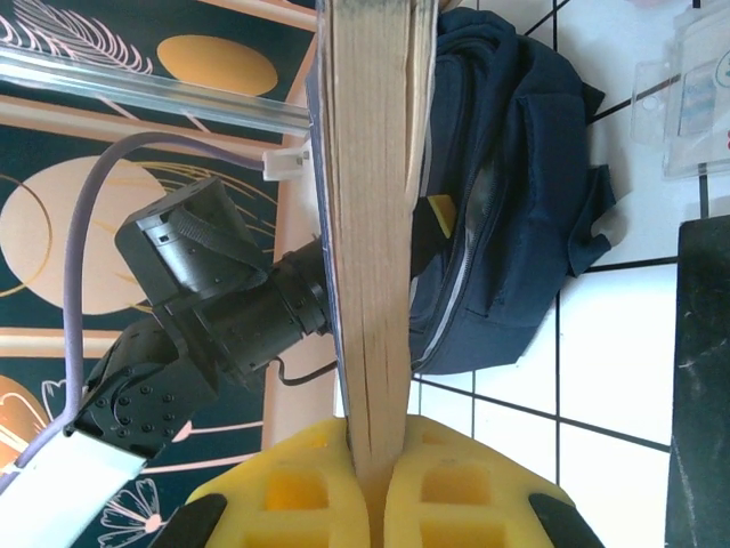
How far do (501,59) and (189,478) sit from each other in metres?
0.738

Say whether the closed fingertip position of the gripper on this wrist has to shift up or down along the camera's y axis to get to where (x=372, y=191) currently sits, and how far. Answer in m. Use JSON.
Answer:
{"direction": "up", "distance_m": 0.047}

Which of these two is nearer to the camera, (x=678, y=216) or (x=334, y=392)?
(x=678, y=216)

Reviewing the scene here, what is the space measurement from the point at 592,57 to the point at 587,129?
0.049 metres

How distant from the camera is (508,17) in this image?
38.8cm

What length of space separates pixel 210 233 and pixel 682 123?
264mm

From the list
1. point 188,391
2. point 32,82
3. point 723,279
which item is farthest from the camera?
point 32,82

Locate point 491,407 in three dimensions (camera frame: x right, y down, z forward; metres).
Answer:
(0.105, 0.107, 0.374)

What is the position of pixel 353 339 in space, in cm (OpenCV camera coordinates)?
(-0.2, 0.9, 6.8)

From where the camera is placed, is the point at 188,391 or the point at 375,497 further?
the point at 188,391

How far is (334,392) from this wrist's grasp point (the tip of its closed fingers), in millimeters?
717

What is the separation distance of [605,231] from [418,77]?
0.262m

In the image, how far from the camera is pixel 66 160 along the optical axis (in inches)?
27.70

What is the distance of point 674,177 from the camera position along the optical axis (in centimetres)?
24.0

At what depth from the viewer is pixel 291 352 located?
790 mm

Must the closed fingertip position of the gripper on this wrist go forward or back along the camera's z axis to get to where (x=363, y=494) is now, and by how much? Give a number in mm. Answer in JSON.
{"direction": "back", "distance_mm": 30}

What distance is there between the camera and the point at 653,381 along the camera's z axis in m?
0.245

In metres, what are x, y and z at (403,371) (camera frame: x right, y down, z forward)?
(0.006, 0.015, 0.072)

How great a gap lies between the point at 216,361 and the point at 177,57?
1.875ft

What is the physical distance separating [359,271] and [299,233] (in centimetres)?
76.7

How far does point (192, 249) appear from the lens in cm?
25.7

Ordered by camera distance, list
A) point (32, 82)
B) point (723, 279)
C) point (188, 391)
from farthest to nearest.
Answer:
point (32, 82), point (188, 391), point (723, 279)

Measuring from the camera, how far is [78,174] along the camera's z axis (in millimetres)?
708

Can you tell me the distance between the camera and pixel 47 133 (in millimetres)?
696

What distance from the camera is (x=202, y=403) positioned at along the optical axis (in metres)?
0.275

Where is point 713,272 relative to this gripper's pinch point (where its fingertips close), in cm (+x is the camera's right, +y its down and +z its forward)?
(15.9, -3.7, 11.3)

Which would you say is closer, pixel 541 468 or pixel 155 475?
pixel 541 468
